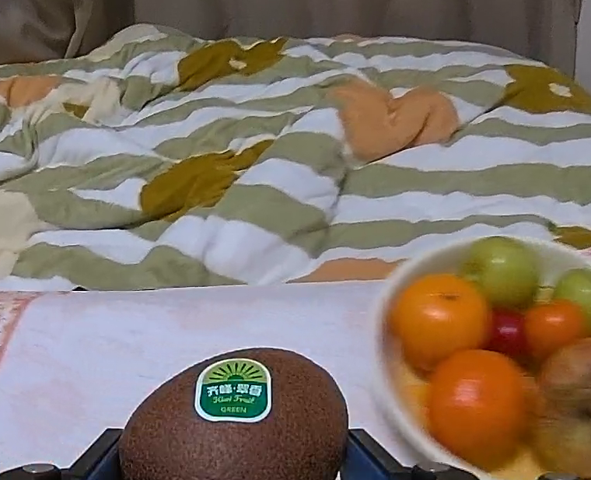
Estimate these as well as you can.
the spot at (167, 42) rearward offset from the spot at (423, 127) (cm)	30.6
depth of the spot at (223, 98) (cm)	107.1
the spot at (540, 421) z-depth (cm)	26.9
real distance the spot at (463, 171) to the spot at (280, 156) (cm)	28.0
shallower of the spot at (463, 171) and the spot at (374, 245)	spot at (374, 245)
